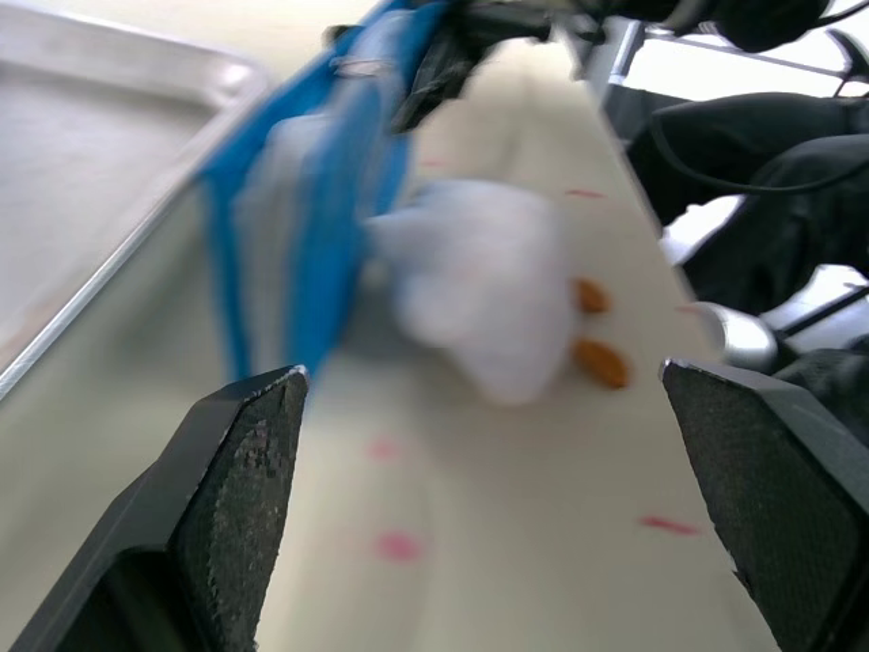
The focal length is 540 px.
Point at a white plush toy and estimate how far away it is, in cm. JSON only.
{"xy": [496, 302], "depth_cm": 16.8}
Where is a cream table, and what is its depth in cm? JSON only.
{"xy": [477, 544], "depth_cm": 14.8}
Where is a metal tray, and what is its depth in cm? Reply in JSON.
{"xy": [97, 150], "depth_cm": 24.7}
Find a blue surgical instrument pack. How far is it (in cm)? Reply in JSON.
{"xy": [319, 184], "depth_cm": 12.5}
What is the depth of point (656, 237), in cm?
28.1
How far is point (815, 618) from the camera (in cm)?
6.3
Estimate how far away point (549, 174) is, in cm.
31.3
